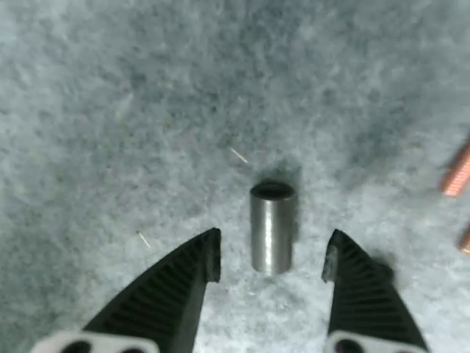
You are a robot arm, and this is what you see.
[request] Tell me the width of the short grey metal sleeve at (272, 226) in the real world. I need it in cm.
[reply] 1.7 centimeters
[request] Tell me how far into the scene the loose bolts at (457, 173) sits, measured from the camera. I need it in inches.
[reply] 5.4 inches
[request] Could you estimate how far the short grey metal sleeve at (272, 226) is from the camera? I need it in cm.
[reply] 12.9 centimeters
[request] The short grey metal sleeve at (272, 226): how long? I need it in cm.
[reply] 3.9 centimeters
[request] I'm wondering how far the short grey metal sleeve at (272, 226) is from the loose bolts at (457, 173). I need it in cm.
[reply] 8.1 centimeters
